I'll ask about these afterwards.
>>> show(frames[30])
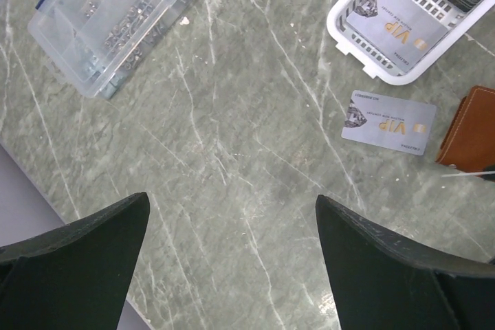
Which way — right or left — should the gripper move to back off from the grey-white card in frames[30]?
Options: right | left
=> left
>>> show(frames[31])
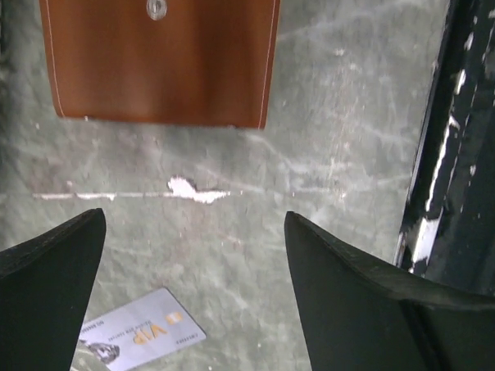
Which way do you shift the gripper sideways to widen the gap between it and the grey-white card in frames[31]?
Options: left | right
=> right
